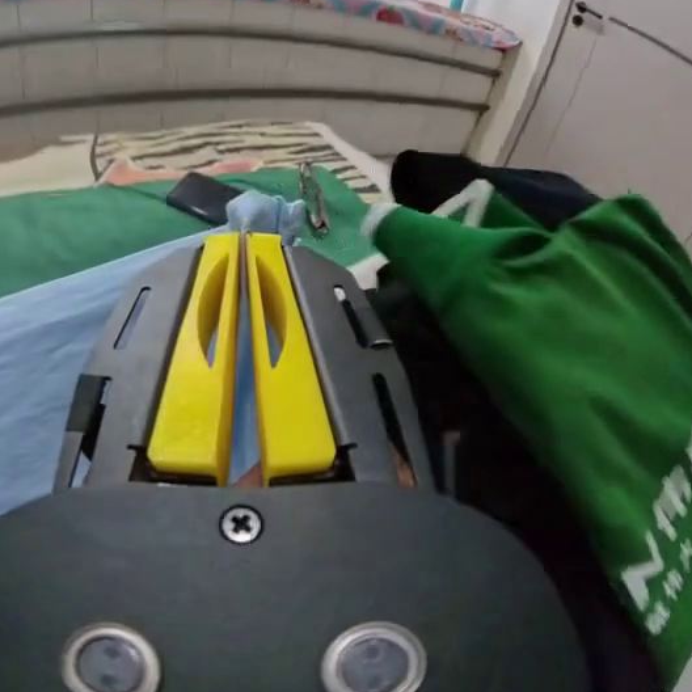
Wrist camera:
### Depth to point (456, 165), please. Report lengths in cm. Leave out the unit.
32.2

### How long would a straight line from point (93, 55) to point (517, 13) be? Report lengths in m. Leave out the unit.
2.161

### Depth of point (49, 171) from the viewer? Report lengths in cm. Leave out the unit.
48.4

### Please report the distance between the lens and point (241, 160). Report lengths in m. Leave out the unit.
0.678

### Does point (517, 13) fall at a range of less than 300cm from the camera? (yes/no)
Yes

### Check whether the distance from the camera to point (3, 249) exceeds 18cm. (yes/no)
Yes

